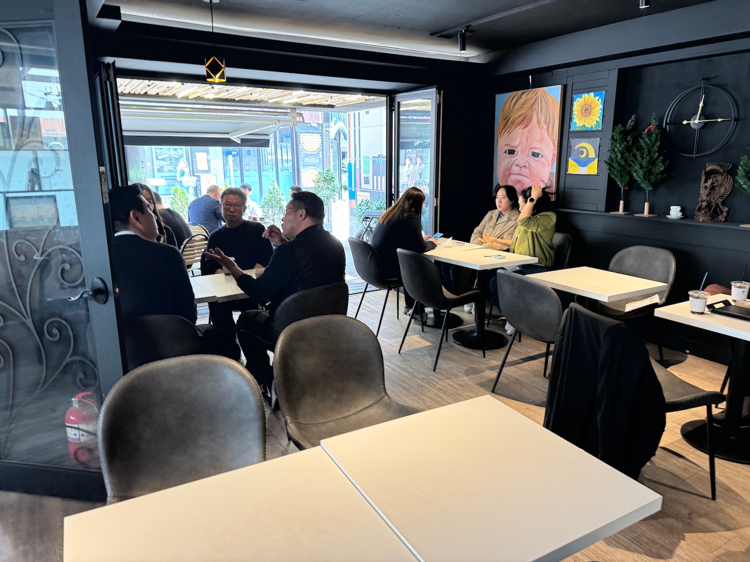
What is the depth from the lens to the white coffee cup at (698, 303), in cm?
249.2
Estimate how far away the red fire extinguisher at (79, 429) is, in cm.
238.5
